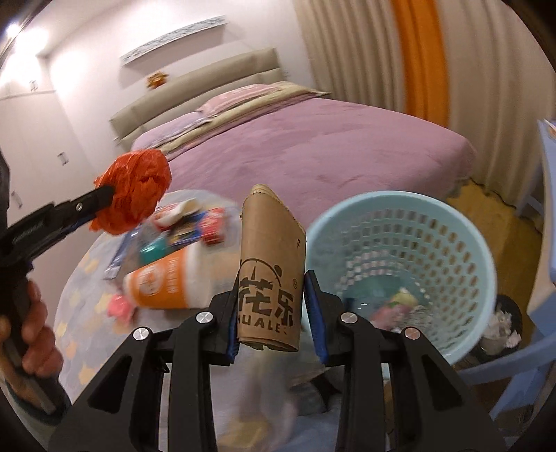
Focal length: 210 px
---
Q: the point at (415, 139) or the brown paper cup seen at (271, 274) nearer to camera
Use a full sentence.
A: Between the point at (415, 139) and the brown paper cup seen at (271, 274), the one closer to the camera is the brown paper cup seen at (271, 274).
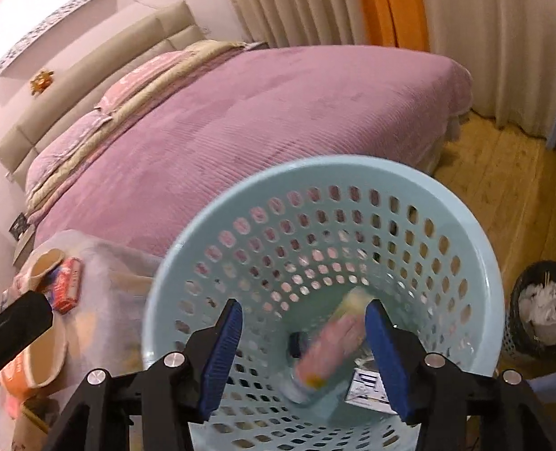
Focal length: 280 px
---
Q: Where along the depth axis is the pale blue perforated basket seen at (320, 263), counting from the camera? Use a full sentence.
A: From where the picture was taken, the pale blue perforated basket seen at (320, 263) is about 34.6 cm away.
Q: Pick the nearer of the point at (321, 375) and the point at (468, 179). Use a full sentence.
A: Depth-wise, of the point at (321, 375) and the point at (468, 179), the nearer is the point at (321, 375).
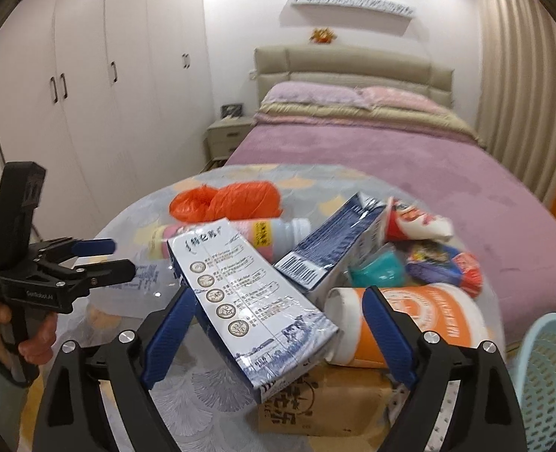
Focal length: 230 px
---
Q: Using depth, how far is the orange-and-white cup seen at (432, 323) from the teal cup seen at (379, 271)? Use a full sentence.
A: The vector from the orange-and-white cup seen at (432, 323) to the teal cup seen at (379, 271) has a length of 7.0 cm.
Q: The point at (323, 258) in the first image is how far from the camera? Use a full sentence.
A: The depth at the point at (323, 258) in the first image is 30.9 cm.
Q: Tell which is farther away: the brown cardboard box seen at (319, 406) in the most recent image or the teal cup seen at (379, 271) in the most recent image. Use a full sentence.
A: When the brown cardboard box seen at (319, 406) in the most recent image and the teal cup seen at (379, 271) in the most recent image are compared by camera distance, the farther is the teal cup.
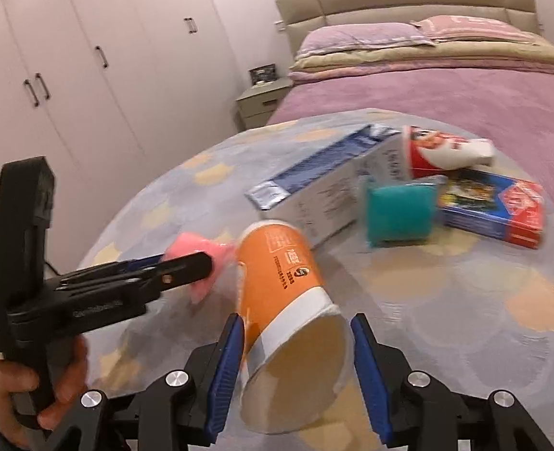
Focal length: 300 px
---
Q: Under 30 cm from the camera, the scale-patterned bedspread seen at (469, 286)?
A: yes
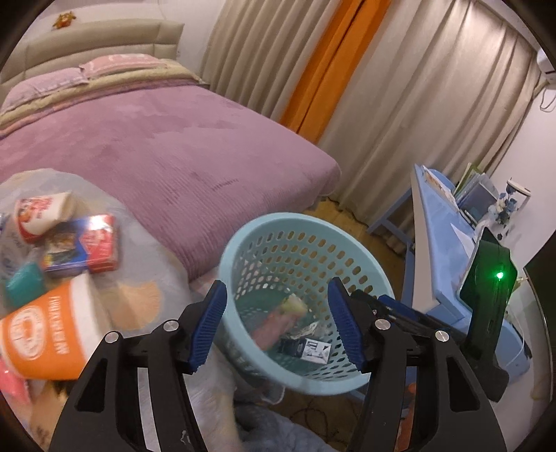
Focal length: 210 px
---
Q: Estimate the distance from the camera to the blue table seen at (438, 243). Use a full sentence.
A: In this image, the depth of the blue table seen at (438, 243) is roughly 45.9 cm.
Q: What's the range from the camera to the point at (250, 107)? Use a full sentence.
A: The point at (250, 107) is at a depth of 184.7 cm.
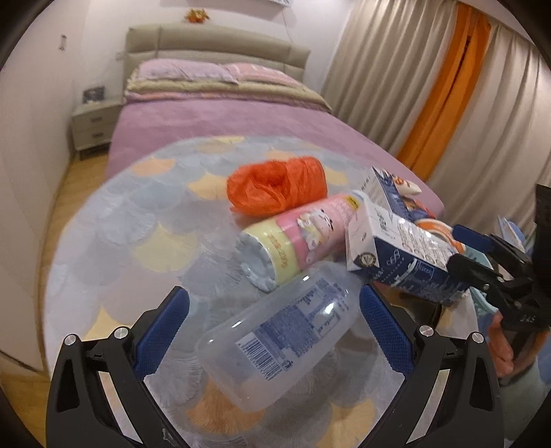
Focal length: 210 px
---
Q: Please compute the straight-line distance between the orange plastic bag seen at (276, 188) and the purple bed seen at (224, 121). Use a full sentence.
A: The segment joining the orange plastic bag seen at (276, 188) and the purple bed seen at (224, 121) has a length of 92.0 cm.
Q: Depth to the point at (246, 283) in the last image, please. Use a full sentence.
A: The depth of the point at (246, 283) in the last image is 17.4 cm.
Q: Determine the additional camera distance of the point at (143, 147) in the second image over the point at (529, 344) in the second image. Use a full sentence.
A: The extra depth of the point at (143, 147) in the second image over the point at (529, 344) in the second image is 59.6 cm.
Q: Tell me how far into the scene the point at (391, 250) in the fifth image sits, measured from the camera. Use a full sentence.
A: The z-distance from the camera to the point at (391, 250) in the fifth image is 178.8 cm.
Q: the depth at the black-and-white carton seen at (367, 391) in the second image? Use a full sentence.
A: From the lens, the black-and-white carton seen at (367, 391) in the second image is about 21.5 cm away.
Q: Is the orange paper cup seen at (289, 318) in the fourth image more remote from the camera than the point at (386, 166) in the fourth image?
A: no
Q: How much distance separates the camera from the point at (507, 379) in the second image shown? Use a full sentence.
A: The distance from the camera to the point at (507, 379) in the second image shown is 5.0 cm.
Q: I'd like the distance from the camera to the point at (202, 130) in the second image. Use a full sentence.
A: The point at (202, 130) in the second image appears at a camera distance of 86.0 cm.
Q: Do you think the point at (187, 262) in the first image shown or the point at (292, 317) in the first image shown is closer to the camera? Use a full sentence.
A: Looking at the point at (187, 262) in the first image shown and the point at (292, 317) in the first image shown, what sits nearer the lens is the point at (292, 317) in the first image shown.
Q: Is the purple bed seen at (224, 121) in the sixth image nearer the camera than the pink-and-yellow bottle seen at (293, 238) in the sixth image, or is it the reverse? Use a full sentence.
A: Weighing the purple bed seen at (224, 121) in the sixth image against the pink-and-yellow bottle seen at (293, 238) in the sixth image for camera distance, the nearer is the pink-and-yellow bottle.
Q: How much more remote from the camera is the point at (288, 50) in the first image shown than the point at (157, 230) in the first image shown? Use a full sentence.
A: How much farther the point at (288, 50) in the first image shown is than the point at (157, 230) in the first image shown from the camera: 164.0 cm.
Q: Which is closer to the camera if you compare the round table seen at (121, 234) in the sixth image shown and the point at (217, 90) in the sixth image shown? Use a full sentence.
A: Weighing the round table seen at (121, 234) in the sixth image shown against the point at (217, 90) in the sixth image shown for camera distance, the nearer is the round table seen at (121, 234) in the sixth image shown.
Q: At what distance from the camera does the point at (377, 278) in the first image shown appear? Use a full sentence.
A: Looking through the camera, the point at (377, 278) in the first image shown is about 41.1 cm away.
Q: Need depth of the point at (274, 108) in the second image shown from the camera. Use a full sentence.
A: The point at (274, 108) in the second image shown lies at roughly 77.3 cm from the camera.
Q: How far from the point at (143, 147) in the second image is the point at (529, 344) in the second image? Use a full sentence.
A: The direct distance between the point at (529, 344) in the second image and the point at (143, 147) in the second image works out to 143.8 cm.
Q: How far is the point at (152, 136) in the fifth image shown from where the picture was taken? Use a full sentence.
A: The range from the camera to the point at (152, 136) in the fifth image shown is 66.2 cm.
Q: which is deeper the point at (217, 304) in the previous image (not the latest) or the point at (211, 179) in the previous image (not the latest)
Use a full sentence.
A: Between the point at (217, 304) in the previous image (not the latest) and the point at (211, 179) in the previous image (not the latest), the one lying at greater depth is the point at (211, 179) in the previous image (not the latest).
